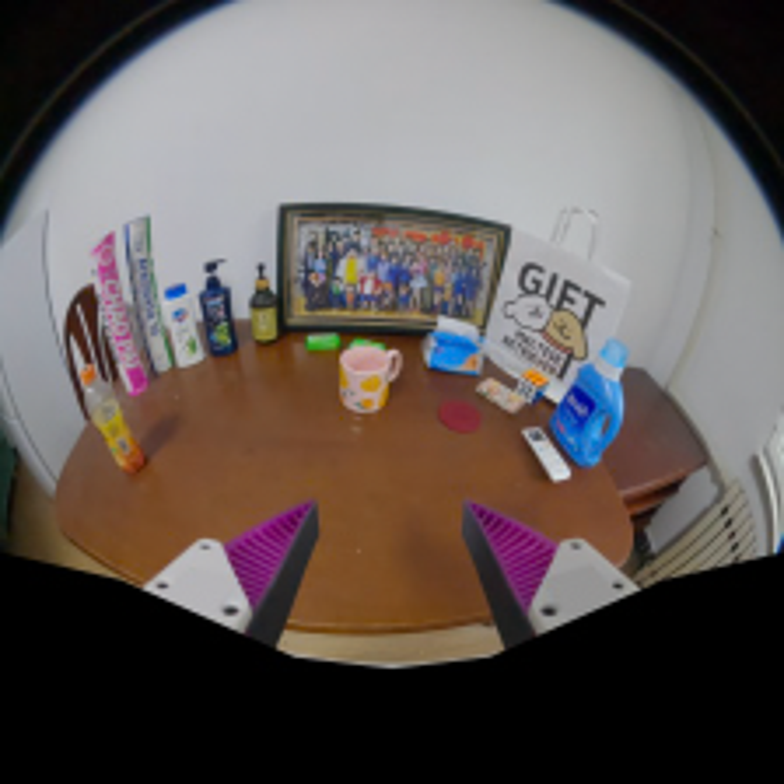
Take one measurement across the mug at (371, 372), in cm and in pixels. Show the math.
Actual span: about 13.3 cm
Opposite edges: (371, 344), (371, 411)
Span in pixels = 411 - 344 = 67 px
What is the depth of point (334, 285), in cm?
76.2
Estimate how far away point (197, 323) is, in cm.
79.5
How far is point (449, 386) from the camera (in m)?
0.683
